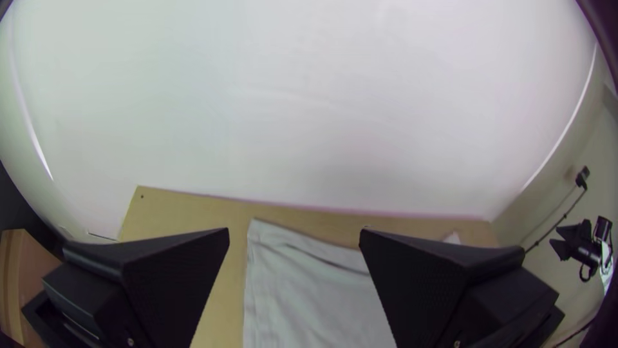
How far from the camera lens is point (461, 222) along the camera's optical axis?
1.973 ft

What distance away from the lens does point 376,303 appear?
0.37m

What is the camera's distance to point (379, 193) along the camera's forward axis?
49.4cm

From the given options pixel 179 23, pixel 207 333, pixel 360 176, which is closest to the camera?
pixel 179 23

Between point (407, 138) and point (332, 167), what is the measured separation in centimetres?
15.9

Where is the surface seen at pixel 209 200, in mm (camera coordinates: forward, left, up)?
(439, 178, -49)

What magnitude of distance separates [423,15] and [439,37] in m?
0.04

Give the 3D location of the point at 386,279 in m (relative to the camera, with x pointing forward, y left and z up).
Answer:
(0.079, -0.037, -0.042)

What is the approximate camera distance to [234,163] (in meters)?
0.40

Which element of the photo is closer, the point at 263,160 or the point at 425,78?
the point at 425,78

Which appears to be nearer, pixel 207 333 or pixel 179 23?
pixel 179 23

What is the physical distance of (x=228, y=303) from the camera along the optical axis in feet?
1.03

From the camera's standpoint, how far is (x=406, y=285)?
6.4 cm

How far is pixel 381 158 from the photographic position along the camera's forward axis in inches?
16.42

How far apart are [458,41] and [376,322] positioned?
0.52 m

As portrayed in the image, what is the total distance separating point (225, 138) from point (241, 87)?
0.319 ft

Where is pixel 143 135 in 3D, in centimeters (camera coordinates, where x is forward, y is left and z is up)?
(32.9, 27.1, 7.4)

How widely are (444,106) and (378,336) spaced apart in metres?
0.45

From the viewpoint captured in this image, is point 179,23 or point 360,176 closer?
point 179,23

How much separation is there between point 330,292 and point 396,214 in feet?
0.97

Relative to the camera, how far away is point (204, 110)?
12.32 inches

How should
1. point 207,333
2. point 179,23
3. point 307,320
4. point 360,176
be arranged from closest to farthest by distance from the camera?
point 179,23 → point 207,333 → point 307,320 → point 360,176

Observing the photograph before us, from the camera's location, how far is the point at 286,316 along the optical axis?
0.32 meters
